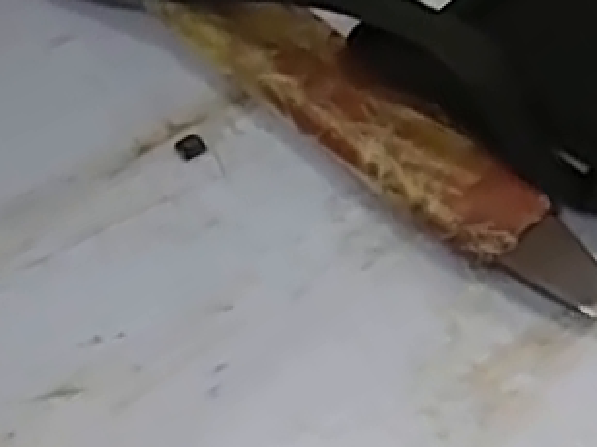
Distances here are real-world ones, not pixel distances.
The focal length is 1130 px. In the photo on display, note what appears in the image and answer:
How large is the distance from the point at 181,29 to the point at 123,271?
0.295 feet

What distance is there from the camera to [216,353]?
0.33 meters

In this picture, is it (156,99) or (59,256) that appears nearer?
(59,256)

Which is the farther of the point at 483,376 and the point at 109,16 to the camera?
the point at 109,16

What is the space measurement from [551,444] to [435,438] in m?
0.03

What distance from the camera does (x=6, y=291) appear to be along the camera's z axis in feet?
1.12

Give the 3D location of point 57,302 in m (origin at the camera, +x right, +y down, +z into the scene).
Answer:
(-0.071, 0.024, 0.339)

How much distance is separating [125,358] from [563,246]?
0.439ft

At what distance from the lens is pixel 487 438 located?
12.32 inches

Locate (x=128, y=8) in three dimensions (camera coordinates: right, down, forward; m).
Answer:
(-0.059, -0.075, 0.401)

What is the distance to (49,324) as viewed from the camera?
33.5cm

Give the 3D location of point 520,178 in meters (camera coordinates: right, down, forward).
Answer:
(0.068, -0.014, 0.345)

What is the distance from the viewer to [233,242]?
352 millimetres

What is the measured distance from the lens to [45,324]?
33.4cm

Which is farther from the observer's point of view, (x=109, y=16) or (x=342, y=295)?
(x=109, y=16)

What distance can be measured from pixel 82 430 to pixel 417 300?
0.10m

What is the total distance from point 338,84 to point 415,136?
1.26 inches

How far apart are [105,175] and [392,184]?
9.2 cm

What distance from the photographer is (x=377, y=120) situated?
355 mm

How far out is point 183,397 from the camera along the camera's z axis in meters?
0.32

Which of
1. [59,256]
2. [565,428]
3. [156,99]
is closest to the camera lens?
[565,428]

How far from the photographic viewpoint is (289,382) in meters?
0.33

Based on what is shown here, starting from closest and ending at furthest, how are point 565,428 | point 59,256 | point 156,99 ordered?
point 565,428 → point 59,256 → point 156,99
